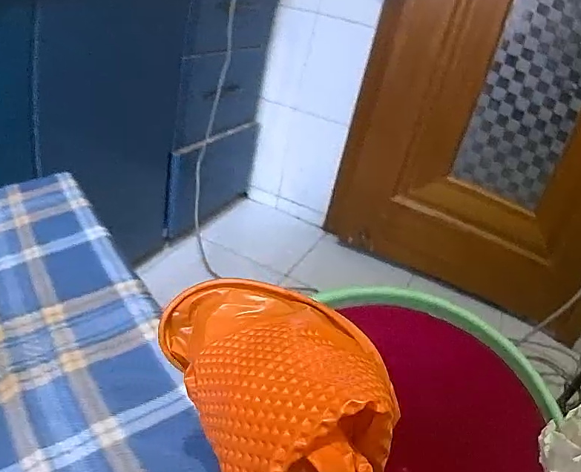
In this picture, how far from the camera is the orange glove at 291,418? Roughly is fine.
78 millimeters
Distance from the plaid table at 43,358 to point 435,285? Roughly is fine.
1215 millimeters
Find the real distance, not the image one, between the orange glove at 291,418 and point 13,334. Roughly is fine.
205 millimeters
